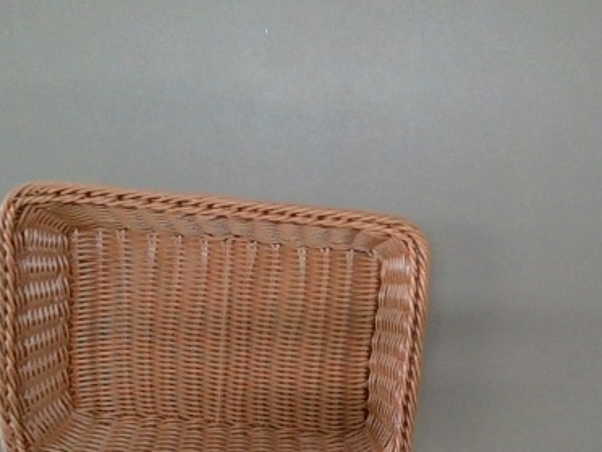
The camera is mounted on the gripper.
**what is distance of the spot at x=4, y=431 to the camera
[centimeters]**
52.5 centimeters.

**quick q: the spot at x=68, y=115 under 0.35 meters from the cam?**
No.

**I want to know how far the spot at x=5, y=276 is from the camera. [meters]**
0.512 meters.

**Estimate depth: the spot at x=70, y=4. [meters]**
0.554 meters.

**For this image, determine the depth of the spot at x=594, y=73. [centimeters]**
53.4 centimeters.

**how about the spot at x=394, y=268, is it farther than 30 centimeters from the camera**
Yes.

